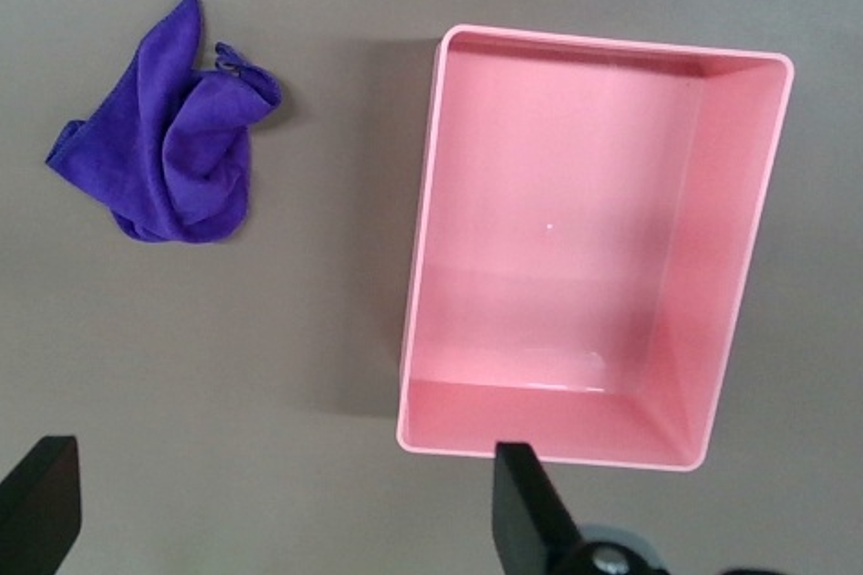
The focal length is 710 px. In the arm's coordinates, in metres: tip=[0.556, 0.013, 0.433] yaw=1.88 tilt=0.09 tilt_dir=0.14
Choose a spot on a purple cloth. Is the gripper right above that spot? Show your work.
Purple cloth: pixel (159, 154)
Spot straight below the gripper: (330, 160)
Error right in the image ≈ -0.133 m
Error up in the image ≈ 0.013 m
Image right, in the arm's axes = (cos(yaw), sin(yaw)) = (cos(1.88), sin(1.88)) = (-0.304, 0.953)
Image up, in the arm's axes = (-sin(yaw), cos(yaw)) = (-0.953, -0.304)
Move = error right × image right + error up × image up = -0.133 × (-0.304, 0.953) + 0.013 × (-0.953, -0.304) = (0.028, -0.131) m
Target = tip + move = (0.556, 0.013) + (0.028, -0.131) = (0.584, -0.118) m
Distance to move = √(0.028² + (-0.131)²) = 0.134 m
Lined up (within 0.02 m)? 0.134 ≥ 0.02, so no
